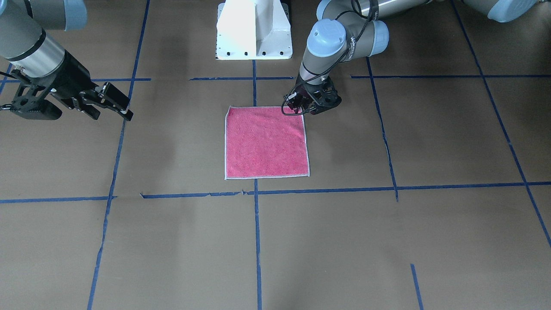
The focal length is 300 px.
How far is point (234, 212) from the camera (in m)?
0.811
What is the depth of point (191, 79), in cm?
98.0
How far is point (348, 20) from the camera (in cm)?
70.0
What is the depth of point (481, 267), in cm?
77.7
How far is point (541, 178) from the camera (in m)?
0.889
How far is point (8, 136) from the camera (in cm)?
87.4
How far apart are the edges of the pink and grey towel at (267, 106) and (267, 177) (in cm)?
23.7
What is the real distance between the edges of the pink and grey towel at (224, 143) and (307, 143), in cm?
24.9
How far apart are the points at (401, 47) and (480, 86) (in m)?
0.296
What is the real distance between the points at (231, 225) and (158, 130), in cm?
37.0
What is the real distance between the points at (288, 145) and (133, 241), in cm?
49.3
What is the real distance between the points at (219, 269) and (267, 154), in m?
0.340
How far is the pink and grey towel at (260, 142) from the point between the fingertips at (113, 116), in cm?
39.3
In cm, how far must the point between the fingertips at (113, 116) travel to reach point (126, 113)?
6.1
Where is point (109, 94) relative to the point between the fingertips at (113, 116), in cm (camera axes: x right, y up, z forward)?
4.7, 2.8, -9.9
